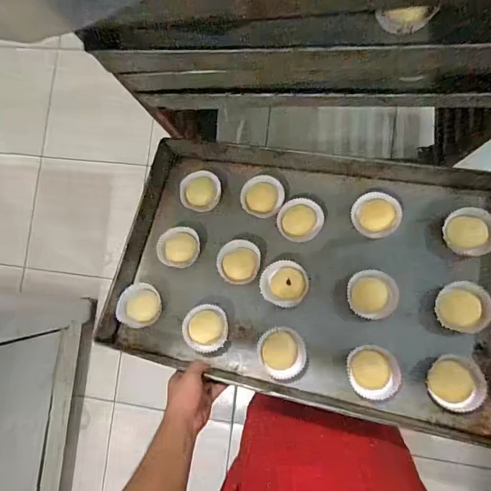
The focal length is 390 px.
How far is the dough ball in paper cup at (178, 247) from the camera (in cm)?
75.6
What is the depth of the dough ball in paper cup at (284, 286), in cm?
69.2
